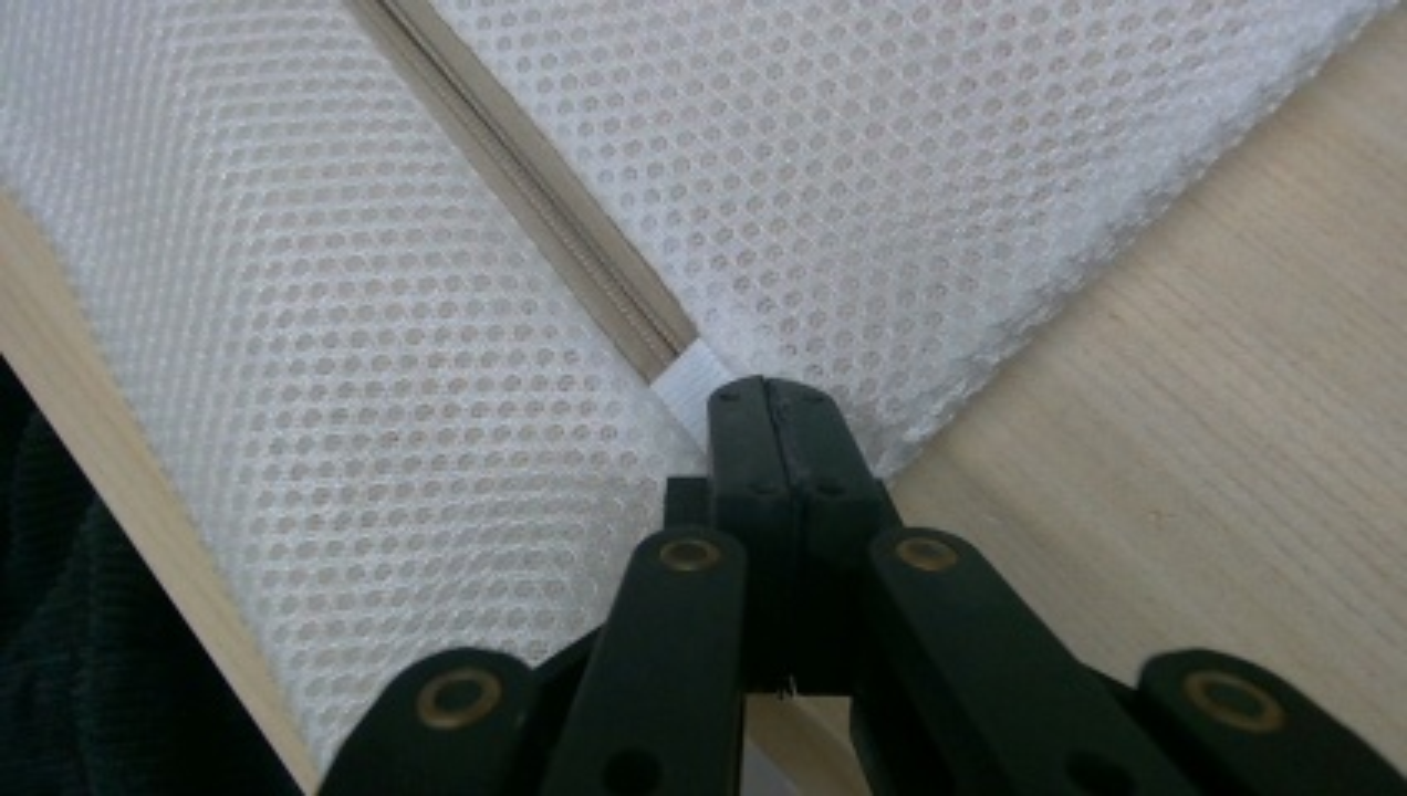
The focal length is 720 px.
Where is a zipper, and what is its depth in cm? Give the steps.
Position in the image: (608, 273)
Edges: (499, 192), (553, 149)
Size in pixels = √((553 − 499)² + (192 − 149)²) = 69 px
Physical size ≈ 1.2 cm
Depth = focal length × physical size / size in pixels = 720 × 1.2 / 69 = 12.5 cm
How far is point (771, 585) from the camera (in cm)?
7.4
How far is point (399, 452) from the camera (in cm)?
10.0
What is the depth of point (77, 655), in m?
0.153
